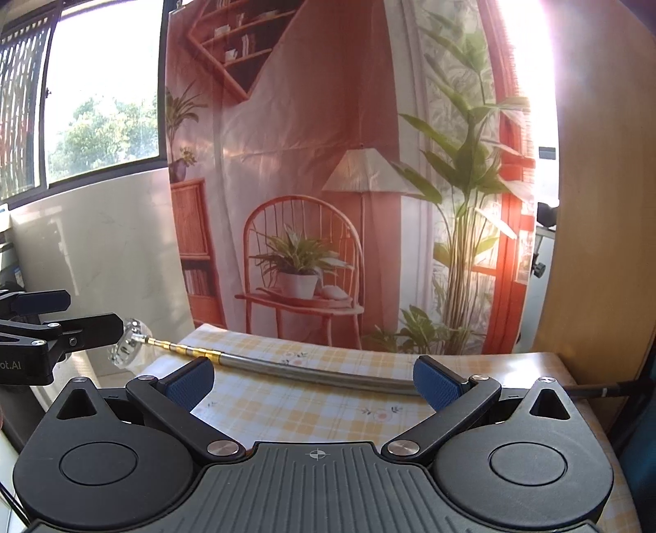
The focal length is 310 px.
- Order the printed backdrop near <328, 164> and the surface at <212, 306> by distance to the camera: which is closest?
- the printed backdrop near <328, 164>
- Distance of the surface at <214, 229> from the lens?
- 1.037 m
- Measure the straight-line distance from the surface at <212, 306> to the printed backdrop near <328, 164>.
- 0.700 m
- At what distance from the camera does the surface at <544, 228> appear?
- 0.807 m
